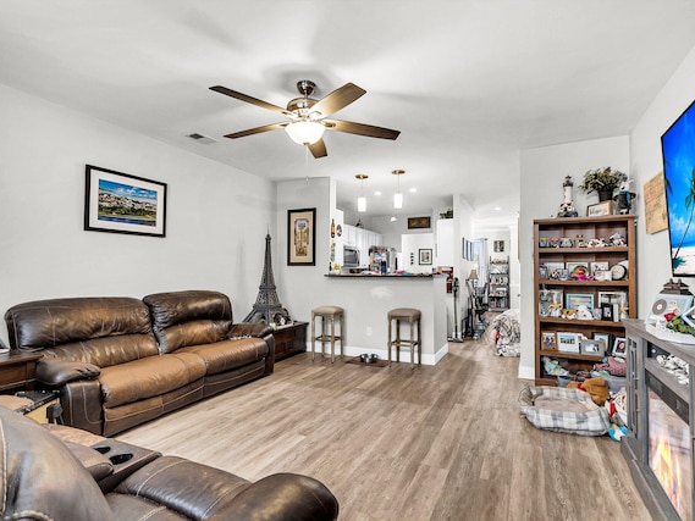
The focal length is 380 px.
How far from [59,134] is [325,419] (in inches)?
132

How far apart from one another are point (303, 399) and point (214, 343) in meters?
1.20

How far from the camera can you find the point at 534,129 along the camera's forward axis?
3.69m

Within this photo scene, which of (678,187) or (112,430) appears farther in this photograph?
(112,430)

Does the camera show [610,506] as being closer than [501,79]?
Yes

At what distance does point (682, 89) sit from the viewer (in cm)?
251

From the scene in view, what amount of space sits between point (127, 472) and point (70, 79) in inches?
113

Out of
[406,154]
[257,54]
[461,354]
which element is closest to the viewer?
[257,54]

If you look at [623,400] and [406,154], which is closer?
[623,400]

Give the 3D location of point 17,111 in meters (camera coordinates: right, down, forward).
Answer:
(-2.62, -1.18, 3.04)

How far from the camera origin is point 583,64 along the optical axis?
8.32 feet

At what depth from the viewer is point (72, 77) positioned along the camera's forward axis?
2820 millimetres

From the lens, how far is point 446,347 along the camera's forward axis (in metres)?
5.60

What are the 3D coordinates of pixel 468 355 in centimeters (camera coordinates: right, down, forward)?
(177, 140, 550)

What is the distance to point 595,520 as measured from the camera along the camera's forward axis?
1.85 m

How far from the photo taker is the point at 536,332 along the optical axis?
3931mm

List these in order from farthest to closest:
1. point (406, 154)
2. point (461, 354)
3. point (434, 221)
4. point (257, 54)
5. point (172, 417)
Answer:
point (434, 221) → point (461, 354) → point (406, 154) → point (172, 417) → point (257, 54)

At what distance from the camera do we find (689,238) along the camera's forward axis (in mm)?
1994

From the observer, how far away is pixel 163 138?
4.10 m

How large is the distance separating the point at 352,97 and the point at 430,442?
2434 millimetres

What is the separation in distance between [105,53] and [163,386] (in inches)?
96.0

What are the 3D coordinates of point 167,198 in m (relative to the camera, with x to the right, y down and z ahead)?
(-2.03, -0.70, 4.30)

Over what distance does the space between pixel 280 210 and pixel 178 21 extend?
3.93 metres
